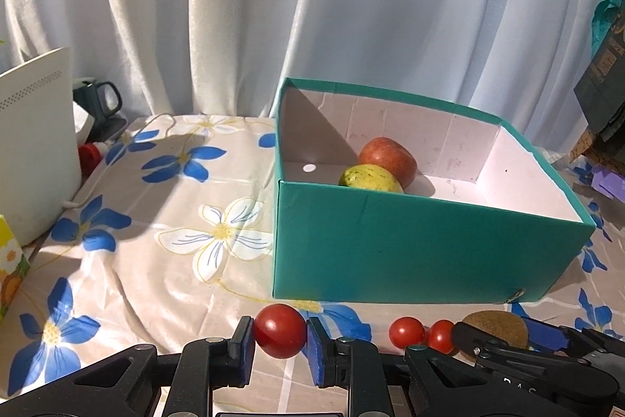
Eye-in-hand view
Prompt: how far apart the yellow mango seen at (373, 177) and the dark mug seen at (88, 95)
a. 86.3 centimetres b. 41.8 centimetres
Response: b

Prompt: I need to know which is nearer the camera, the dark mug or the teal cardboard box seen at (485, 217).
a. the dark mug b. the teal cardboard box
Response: b

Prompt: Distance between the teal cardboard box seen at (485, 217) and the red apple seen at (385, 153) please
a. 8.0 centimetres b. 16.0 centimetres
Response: b

